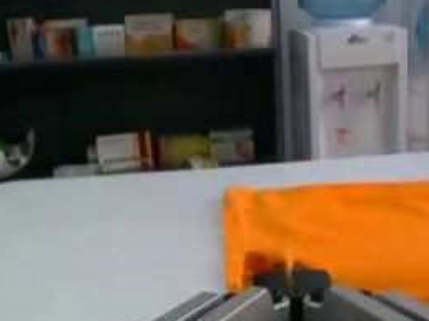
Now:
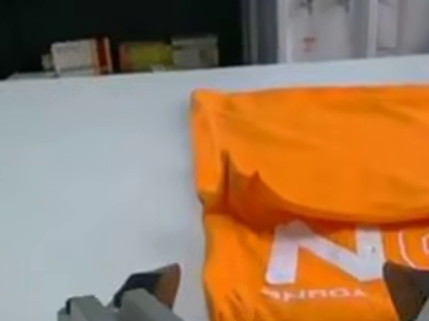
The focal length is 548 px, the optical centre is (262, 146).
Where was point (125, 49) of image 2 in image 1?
[165, 141]
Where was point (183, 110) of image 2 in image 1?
[216, 206]
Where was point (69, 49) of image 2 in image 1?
[112, 142]
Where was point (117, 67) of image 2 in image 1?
[157, 159]
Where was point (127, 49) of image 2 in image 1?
[167, 141]
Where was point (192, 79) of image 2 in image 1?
[225, 175]
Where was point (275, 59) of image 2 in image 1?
[308, 151]
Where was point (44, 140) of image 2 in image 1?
[88, 235]
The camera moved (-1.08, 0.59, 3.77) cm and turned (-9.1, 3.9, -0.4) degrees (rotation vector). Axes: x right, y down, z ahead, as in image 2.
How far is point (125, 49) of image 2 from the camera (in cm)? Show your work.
Same point in image 1: (165, 141)
Lens distortion: small
Without the rotation = (165, 141) rotated by (9.1, -3.9, 0.4) degrees = (125, 51)
Shift in y = 51 - 49 = 2 px, too small to triangulate
Estimated depth ≈ 177.9 cm
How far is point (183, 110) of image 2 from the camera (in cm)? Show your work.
Same point in image 1: (216, 206)
Lens distortion: small
Without the rotation = (216, 206) rotated by (9.1, -3.9, 0.4) degrees = (178, 118)
Shift in y = 118 - 110 = 8 px, too small to triangulate
Estimated depth ≈ 49.7 cm
